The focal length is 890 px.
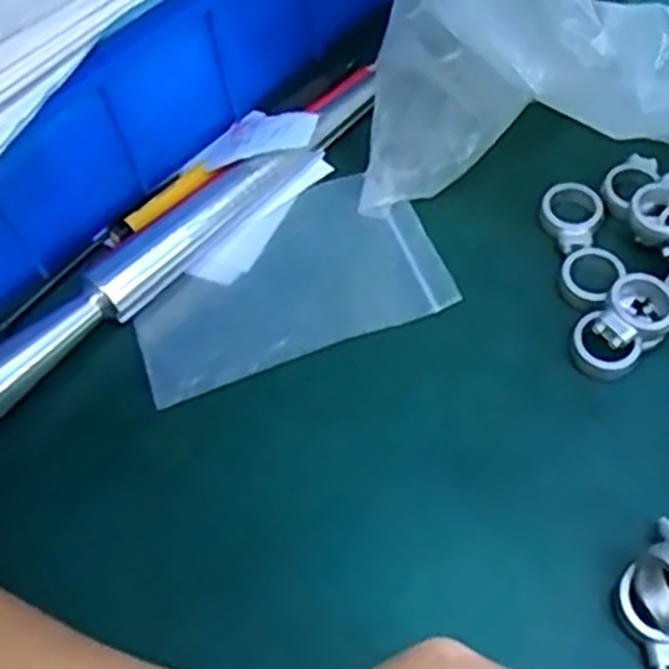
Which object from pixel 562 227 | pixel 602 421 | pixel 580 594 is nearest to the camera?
pixel 580 594

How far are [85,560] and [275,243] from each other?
0.140 metres

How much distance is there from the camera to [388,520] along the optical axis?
0.312 m

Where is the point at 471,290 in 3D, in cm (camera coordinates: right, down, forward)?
(5.6, -1.8, 36.0)

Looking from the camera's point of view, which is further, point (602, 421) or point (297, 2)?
point (297, 2)

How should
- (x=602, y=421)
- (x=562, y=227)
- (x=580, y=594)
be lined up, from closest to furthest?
1. (x=580, y=594)
2. (x=602, y=421)
3. (x=562, y=227)

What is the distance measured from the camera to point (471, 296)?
0.359 metres

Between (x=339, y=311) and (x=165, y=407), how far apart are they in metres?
0.075

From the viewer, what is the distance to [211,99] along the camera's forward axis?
0.386 m

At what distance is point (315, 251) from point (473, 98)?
0.092m

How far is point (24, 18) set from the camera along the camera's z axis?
30.1cm

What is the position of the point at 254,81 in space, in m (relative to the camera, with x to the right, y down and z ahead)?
(-0.037, -0.116, 0.402)

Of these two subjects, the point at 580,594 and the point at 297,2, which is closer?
the point at 580,594

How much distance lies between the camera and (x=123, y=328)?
36.7 cm

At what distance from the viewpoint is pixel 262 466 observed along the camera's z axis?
32.4 centimetres

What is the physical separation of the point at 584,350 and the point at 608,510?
0.192 feet

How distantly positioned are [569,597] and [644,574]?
2.8 cm

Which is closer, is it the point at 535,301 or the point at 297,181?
the point at 535,301

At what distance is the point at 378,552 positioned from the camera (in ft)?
1.006

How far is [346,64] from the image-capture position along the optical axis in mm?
420

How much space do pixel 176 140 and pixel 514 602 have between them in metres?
0.234

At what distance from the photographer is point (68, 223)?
37.9cm

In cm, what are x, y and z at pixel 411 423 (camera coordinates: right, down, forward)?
(2.9, 3.2, 32.9)
